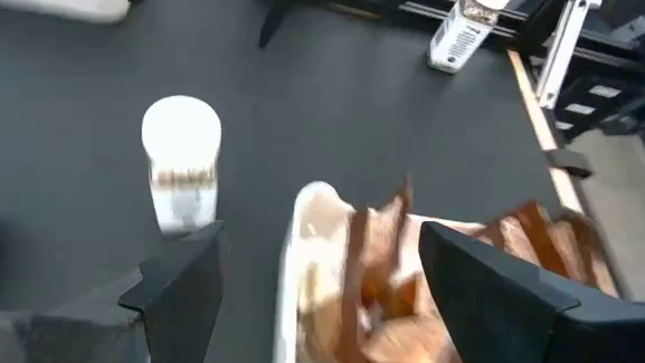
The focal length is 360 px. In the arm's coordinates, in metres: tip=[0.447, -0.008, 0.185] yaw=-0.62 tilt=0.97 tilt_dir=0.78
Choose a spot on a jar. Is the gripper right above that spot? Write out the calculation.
Jar: at (180, 161)
Going straight down, the gripper lands at: (244, 348)
Gap right in the image ≈ -0.056 m
Gap up in the image ≈ 0.077 m
Image right, in the arm's axes = (cos(yaw), sin(yaw)) = (cos(-0.62), sin(-0.62)) = (0.814, -0.581)
Image up, in the arm's axes = (-sin(yaw), cos(yaw)) = (0.581, 0.814)
Move = gap right · image right + gap up · image up = -0.056 · (0.814, -0.581) + 0.077 · (0.581, 0.814) = (-0.001, 0.095) m
Goal = tip + move = (0.447, -0.008) + (-0.001, 0.095) = (0.446, 0.087) m
Length of the move = √((-0.001)² + 0.095²) = 0.095 m
Lined up (within 0.02 m)? 0.095 ≥ 0.02, so no
